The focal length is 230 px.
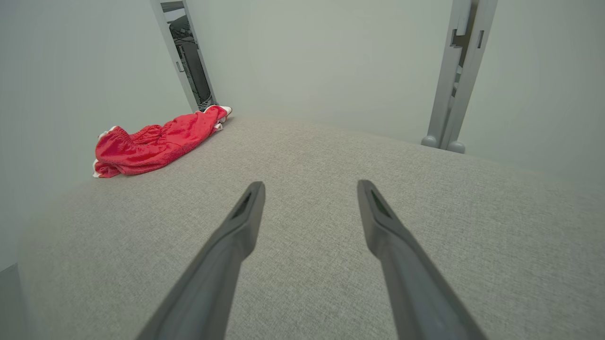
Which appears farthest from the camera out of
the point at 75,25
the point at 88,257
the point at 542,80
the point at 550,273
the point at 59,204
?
the point at 75,25

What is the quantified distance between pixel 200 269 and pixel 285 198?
223 mm

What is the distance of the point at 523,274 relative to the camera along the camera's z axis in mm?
180

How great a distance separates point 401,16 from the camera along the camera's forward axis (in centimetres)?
54.1

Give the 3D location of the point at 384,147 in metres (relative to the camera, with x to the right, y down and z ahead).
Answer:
(0.135, -0.036, 0.382)

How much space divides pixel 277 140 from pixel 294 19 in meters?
0.494

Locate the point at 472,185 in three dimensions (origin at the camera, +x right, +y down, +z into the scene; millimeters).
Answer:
(206, 20, 276)

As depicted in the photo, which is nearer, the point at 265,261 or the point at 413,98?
the point at 265,261

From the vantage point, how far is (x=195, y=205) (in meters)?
0.302

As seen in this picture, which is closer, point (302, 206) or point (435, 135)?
point (302, 206)

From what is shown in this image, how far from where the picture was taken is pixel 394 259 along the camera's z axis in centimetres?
7.1

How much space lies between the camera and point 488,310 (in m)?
0.163

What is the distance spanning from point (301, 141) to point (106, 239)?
0.307 meters

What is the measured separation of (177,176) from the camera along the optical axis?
1.198 ft

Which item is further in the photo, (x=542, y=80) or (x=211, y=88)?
(x=211, y=88)

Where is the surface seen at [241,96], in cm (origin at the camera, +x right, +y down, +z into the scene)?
(-27.0, -32.7, 103.9)

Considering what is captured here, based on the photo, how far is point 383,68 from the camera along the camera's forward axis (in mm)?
626

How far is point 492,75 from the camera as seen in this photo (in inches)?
19.49

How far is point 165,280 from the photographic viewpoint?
0.224 meters

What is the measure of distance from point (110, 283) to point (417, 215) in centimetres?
32.8

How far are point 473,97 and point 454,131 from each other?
96 millimetres

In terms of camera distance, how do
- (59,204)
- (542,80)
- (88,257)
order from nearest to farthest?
(88,257), (59,204), (542,80)

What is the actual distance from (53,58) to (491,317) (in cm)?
98.5
